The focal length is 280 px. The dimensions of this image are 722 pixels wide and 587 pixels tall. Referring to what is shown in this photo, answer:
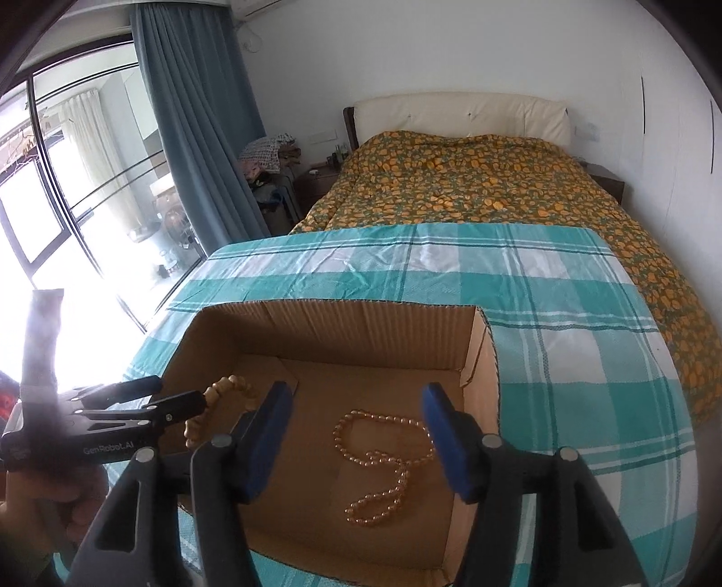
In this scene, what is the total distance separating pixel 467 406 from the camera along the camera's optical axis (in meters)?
0.218

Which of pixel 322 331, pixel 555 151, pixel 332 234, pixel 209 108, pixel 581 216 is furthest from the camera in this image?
pixel 555 151

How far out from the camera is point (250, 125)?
1894 mm

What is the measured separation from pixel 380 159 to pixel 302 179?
78.0 cm

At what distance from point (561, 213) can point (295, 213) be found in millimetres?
1931

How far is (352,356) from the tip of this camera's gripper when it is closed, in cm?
14.9

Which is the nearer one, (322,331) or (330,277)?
(322,331)

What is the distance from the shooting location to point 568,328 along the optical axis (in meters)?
0.255

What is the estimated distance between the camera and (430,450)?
208 millimetres

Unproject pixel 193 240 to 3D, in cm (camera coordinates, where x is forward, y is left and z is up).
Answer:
(161.4, 110.1, 48.7)

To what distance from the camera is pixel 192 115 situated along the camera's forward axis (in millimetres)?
1117

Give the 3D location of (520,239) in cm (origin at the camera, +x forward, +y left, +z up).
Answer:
(39.7, -27.9, 12.4)

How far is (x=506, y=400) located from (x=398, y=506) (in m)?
0.138

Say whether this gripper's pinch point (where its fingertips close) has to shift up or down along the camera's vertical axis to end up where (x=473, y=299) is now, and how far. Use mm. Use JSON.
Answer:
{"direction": "up", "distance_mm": 53}

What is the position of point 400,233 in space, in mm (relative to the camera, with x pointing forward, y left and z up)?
(477, -79, 141)

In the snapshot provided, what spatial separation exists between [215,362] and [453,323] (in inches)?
10.35

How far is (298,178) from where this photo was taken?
6.826 feet

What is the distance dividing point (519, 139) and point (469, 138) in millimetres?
364

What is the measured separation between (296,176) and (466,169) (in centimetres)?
139.1

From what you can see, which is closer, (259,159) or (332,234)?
(332,234)

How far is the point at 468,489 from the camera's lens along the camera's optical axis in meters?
0.062

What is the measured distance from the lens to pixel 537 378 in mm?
229

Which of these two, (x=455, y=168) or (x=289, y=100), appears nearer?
(x=455, y=168)

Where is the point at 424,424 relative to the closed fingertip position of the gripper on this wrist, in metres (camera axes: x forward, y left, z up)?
(0.096, -0.059, -0.062)

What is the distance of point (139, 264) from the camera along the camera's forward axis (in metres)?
2.208

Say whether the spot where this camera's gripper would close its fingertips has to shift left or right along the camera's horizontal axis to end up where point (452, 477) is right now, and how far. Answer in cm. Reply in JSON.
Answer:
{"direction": "right", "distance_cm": 3.0}

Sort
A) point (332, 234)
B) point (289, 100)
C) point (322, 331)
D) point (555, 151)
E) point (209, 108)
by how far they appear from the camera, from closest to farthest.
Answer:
point (322, 331) → point (332, 234) → point (209, 108) → point (555, 151) → point (289, 100)
